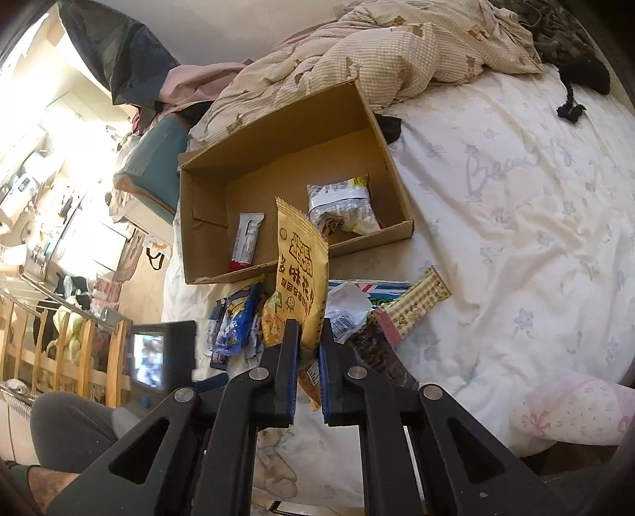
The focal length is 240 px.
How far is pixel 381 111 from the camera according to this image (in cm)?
39.3

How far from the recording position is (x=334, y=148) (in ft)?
1.073

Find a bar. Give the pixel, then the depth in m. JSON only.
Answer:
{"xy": [246, 241], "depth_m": 0.359}

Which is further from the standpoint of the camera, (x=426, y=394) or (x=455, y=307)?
(x=455, y=307)

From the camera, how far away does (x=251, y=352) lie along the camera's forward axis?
10.77 inches

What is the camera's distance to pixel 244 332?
0.267 meters

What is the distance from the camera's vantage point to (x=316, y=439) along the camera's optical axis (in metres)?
0.208

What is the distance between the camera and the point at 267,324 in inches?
10.40

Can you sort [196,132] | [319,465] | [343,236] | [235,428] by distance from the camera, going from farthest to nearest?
[196,132]
[343,236]
[319,465]
[235,428]

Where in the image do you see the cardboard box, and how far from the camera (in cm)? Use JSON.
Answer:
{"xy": [206, 222], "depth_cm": 35.2}

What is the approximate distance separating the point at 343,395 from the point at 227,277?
246mm

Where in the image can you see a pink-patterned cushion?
(575, 412)

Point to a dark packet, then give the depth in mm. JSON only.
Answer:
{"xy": [381, 357], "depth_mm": 196}

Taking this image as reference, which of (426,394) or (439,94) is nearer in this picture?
(426,394)

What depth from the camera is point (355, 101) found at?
0.252m

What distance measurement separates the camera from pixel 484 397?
6.06 inches

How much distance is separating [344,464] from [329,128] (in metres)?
0.408

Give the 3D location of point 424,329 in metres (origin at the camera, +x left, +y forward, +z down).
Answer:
(-0.115, 0.215, 0.064)

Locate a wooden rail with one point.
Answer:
[59,348]

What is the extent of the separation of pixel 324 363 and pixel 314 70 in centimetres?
56.8

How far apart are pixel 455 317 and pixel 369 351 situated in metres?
0.094

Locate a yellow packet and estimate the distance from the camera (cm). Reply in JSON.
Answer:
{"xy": [301, 253], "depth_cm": 10.8}

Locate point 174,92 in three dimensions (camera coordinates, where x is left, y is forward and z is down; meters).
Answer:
(0.549, 0.705, -0.703)
